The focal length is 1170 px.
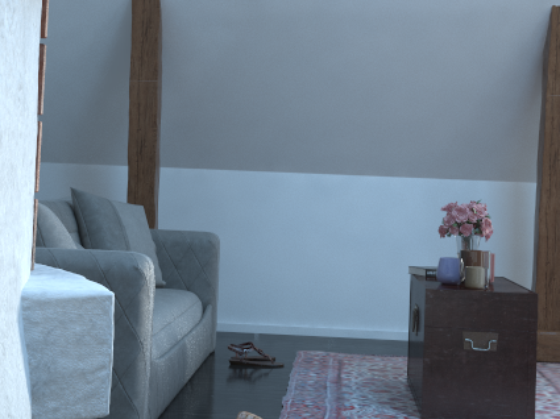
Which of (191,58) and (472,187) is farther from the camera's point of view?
(472,187)

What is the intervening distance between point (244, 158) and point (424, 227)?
3.72 ft

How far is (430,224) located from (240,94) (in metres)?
1.37

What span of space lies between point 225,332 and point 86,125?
4.79 feet

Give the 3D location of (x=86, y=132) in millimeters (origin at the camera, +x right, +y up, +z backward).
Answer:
(-1136, 453, -6832)

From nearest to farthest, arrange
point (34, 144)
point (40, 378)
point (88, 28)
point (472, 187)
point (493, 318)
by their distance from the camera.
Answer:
point (40, 378), point (34, 144), point (493, 318), point (88, 28), point (472, 187)

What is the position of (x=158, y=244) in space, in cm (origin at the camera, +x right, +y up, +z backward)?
(-61, -17, -594)

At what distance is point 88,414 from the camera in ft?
6.30

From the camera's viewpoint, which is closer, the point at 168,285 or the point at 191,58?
the point at 168,285

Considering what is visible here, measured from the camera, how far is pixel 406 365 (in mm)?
5836

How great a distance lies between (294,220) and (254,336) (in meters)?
0.72

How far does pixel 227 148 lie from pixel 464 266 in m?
2.36

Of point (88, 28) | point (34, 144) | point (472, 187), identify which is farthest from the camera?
point (472, 187)

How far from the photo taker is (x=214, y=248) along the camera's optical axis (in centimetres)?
595

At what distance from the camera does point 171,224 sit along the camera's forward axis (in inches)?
275

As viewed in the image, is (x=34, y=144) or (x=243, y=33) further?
(x=243, y=33)

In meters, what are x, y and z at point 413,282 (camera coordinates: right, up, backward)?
(0.59, -0.32, -5.19)

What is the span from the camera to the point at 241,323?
6.96 m

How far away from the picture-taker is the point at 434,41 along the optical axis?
6263mm

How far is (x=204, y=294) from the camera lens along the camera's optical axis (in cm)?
594

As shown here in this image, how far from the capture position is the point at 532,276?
21.0ft

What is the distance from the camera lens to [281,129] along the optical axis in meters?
6.73

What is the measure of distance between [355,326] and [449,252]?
704 millimetres
